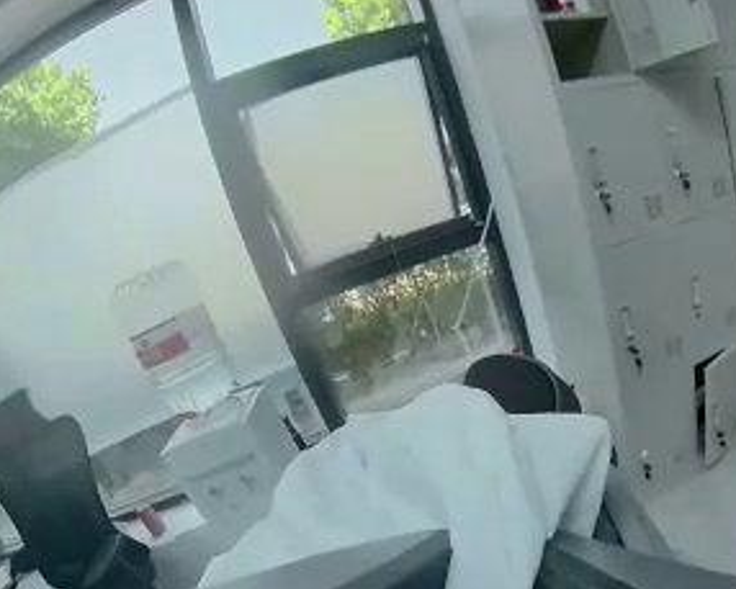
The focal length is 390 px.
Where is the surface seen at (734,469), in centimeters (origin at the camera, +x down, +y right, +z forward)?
(70.6, 146.0, 103.1)

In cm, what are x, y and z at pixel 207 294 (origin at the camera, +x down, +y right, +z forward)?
(-0.9, -76.3, 190.0)

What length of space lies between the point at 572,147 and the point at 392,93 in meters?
1.084

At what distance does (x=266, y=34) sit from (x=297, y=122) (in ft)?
1.486

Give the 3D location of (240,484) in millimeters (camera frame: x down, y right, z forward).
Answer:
(606, -443, 1225)

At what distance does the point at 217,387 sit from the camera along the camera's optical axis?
128.6 cm

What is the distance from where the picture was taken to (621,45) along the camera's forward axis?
960 mm

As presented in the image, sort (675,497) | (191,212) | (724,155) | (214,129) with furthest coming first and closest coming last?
(191,212), (214,129), (675,497), (724,155)

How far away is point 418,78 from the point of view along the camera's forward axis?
70.57 inches

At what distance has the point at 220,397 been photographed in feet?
4.254

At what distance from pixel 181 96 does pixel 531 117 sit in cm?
154.6

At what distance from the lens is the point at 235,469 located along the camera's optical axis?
1214 mm

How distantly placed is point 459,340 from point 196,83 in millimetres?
1704

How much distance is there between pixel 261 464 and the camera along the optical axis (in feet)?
3.983

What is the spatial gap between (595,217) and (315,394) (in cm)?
140.5

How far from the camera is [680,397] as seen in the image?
3.611ft

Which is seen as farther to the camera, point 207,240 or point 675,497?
point 207,240

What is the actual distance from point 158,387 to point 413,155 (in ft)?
4.721

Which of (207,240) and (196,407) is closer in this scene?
(196,407)

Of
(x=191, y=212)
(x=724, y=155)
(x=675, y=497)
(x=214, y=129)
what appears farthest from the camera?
(x=191, y=212)

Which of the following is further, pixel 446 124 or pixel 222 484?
pixel 446 124

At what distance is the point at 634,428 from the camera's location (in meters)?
1.118

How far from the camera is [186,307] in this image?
124.6 centimetres
